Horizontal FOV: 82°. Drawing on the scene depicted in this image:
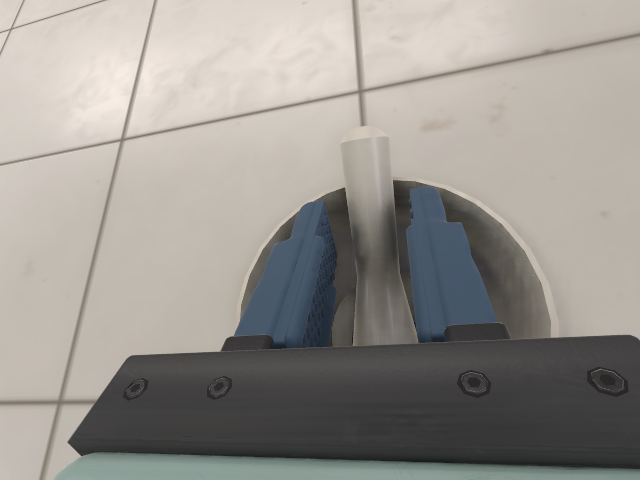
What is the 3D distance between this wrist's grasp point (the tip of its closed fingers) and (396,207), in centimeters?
2.4

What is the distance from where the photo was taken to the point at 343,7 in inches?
11.68

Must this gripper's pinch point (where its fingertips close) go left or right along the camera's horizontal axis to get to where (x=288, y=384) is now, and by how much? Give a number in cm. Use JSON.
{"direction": "left", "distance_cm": 2.7}

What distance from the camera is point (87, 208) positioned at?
0.286 meters

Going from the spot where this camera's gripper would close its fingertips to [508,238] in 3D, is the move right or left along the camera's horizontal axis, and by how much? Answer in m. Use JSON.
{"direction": "right", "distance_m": 0.049}

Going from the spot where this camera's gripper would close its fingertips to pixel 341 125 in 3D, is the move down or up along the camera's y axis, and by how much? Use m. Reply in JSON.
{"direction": "up", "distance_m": 0.072}

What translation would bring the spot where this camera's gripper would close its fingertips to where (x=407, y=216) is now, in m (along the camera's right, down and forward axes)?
(0.020, -0.005, 0.022)

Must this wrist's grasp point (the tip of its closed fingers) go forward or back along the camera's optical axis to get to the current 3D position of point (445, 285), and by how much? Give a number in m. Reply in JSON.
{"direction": "back", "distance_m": 0.063}

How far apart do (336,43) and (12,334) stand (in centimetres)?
31.8

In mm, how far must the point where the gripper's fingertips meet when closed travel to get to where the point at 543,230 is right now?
105

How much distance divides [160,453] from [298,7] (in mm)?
342

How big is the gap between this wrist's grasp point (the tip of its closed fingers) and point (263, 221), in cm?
10.6

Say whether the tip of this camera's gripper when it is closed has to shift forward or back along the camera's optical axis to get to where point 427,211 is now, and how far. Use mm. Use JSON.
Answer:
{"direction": "back", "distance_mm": 30}

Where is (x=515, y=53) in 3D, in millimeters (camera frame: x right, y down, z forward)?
(127, -121, 238)

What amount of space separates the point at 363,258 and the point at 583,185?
138 mm

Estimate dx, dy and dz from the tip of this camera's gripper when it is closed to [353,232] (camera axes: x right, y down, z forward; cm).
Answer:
(-0.8, 0.3, -0.4)

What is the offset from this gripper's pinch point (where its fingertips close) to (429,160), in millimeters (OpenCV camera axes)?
(46, -42, 74)

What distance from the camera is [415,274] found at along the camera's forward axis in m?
0.098

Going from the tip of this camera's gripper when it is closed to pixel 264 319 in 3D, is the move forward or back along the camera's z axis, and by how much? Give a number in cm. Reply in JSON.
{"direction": "back", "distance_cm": 5.9}

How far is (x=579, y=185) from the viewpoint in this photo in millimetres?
197
